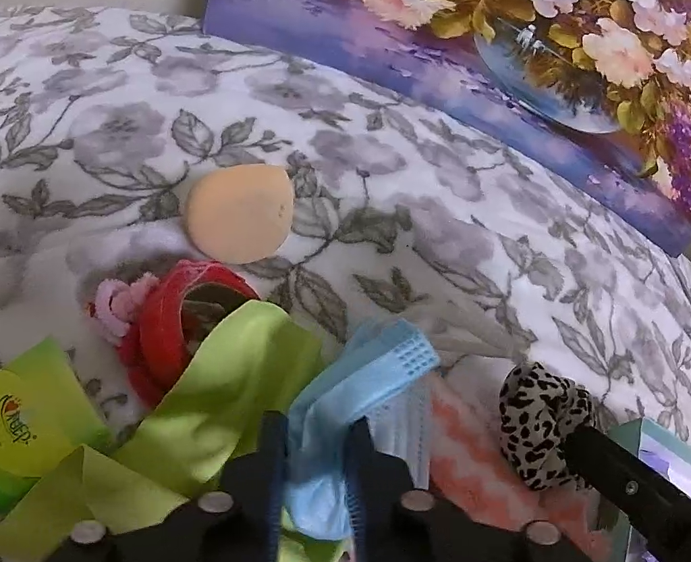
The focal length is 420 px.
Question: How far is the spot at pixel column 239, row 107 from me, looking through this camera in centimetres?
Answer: 26.1cm

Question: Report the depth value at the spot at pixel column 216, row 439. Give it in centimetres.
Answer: 13.2cm

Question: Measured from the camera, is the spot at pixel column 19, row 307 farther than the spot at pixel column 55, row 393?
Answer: Yes

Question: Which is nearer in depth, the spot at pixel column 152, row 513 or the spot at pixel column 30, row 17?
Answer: The spot at pixel column 152, row 513

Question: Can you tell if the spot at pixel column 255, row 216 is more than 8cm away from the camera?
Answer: Yes

